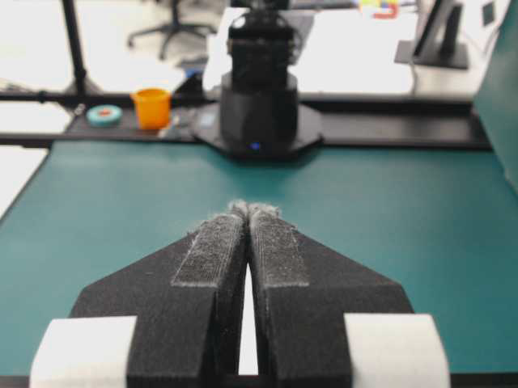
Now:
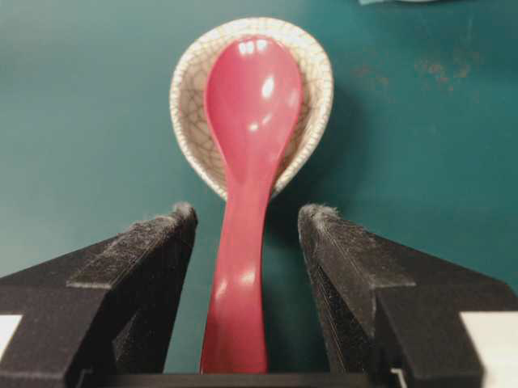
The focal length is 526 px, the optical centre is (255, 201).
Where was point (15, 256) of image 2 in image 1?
out of view
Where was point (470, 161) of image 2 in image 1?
out of view
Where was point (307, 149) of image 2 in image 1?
out of view
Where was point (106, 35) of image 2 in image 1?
out of view
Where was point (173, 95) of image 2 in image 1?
out of view
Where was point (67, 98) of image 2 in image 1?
out of view
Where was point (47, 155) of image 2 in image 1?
out of view
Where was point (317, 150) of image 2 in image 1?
out of view
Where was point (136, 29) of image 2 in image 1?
out of view
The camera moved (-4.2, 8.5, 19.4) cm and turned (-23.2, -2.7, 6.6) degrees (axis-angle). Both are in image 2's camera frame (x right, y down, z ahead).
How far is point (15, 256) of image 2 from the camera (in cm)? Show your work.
In image 1: out of view, so can't triangulate
Estimated depth ≈ 20.0 cm
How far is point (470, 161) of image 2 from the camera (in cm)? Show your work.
In image 1: out of view, so can't triangulate
Estimated depth ≈ 20.5 cm
